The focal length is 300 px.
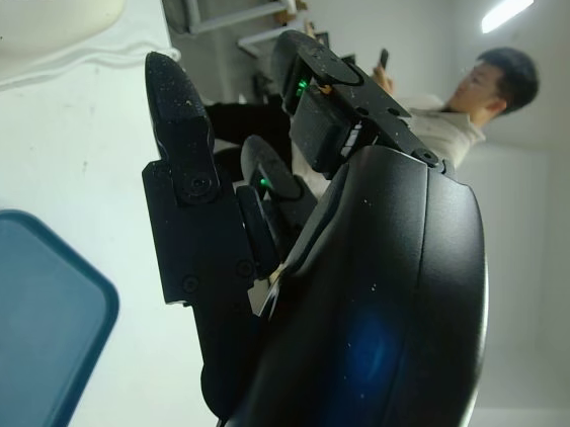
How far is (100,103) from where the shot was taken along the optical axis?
1.144 ft

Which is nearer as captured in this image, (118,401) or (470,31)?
(118,401)

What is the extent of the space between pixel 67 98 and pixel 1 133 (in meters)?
0.085

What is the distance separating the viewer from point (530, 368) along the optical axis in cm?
295.0

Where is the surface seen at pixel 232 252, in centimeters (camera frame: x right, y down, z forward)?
(-1.3, 0.9, 7.3)

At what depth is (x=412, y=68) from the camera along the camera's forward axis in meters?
2.811

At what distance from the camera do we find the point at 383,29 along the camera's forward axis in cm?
274.7

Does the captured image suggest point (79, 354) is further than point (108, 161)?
No

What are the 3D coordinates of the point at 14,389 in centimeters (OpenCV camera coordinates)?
(-22.2, 14.5, 23.2)

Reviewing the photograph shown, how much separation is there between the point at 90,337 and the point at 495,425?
3737mm

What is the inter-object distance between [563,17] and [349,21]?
1654 millimetres

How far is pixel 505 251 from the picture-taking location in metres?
2.934

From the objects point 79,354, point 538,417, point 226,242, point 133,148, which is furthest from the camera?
point 538,417

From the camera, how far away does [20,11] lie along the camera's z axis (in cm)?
9.2

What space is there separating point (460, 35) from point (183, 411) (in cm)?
335.9

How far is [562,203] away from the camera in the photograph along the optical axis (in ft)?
8.748

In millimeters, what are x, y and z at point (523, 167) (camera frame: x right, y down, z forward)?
(2172, -419, 2867)

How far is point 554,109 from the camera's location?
8.539ft

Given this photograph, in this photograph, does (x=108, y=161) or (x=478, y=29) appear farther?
(x=478, y=29)

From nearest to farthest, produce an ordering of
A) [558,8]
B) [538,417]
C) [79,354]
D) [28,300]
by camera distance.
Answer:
[28,300] → [79,354] → [558,8] → [538,417]

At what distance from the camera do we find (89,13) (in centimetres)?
11.0

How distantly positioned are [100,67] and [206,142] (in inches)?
14.58

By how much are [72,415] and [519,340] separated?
3.853 metres
